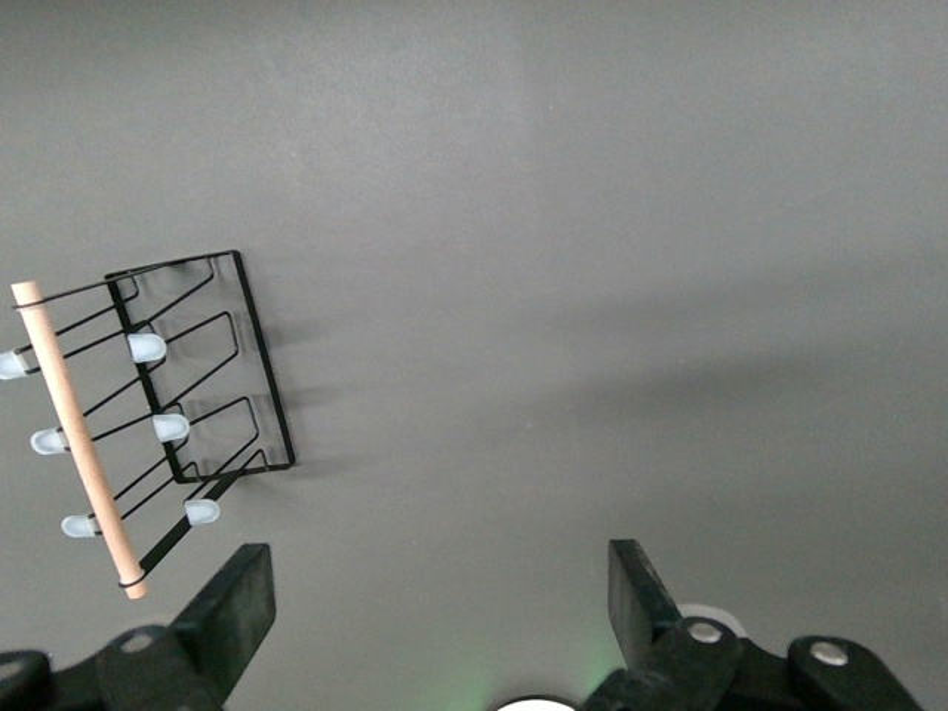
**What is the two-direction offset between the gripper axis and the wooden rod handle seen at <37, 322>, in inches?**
The gripper should go 11.3 inches to the left and 2.7 inches up.

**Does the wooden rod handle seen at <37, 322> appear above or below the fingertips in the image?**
The wooden rod handle seen at <37, 322> appears above the fingertips in the image.

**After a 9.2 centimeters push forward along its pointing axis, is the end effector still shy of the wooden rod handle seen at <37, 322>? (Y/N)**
Y

